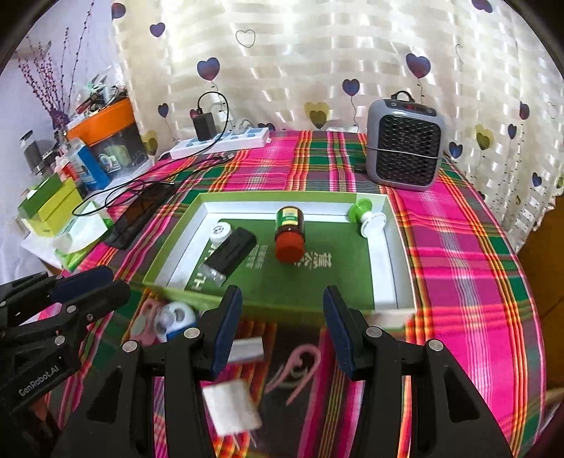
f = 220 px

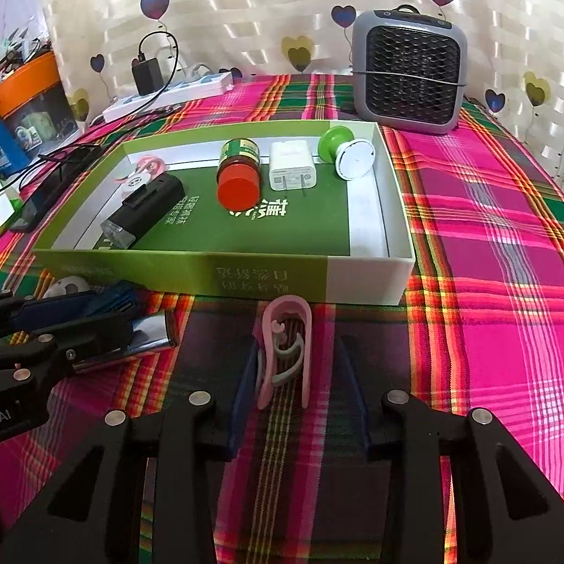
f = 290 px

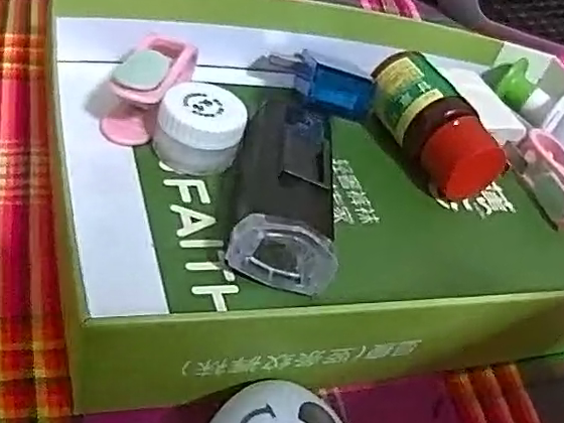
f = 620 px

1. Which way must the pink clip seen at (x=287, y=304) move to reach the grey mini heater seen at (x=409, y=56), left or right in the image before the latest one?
Right.
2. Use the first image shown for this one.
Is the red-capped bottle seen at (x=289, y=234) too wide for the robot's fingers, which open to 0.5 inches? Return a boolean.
True
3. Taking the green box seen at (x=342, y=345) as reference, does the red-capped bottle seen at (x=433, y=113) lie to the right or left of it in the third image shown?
Right.
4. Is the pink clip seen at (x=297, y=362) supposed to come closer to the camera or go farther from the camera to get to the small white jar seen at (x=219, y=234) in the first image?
Farther.
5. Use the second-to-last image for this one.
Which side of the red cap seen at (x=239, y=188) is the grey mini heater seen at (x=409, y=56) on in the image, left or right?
Right.
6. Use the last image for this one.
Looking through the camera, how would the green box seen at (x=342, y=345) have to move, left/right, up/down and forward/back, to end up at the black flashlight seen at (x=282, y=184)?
Left by 0.4 inches, up by 1.6 inches, forward by 1.1 inches.
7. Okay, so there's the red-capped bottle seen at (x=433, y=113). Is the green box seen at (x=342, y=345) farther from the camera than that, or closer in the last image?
Closer.
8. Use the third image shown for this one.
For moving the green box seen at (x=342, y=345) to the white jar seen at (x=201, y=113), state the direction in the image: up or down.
Up.
